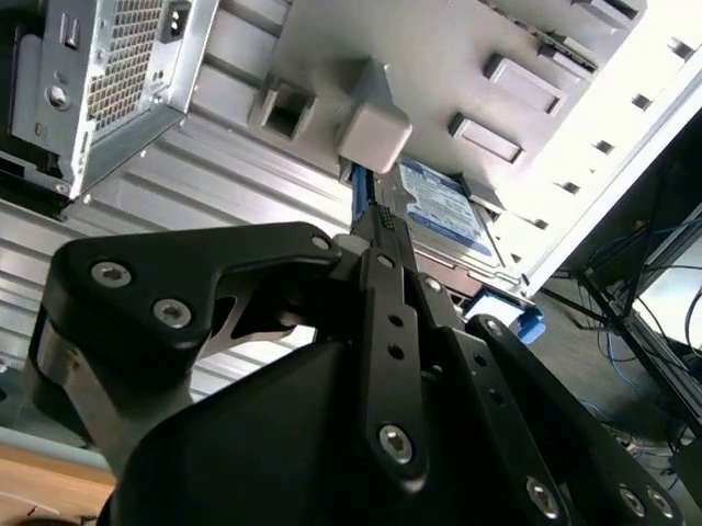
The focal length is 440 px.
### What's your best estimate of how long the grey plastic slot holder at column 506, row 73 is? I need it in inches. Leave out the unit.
2.4

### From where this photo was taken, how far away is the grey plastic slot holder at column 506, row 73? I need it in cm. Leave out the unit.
30.4

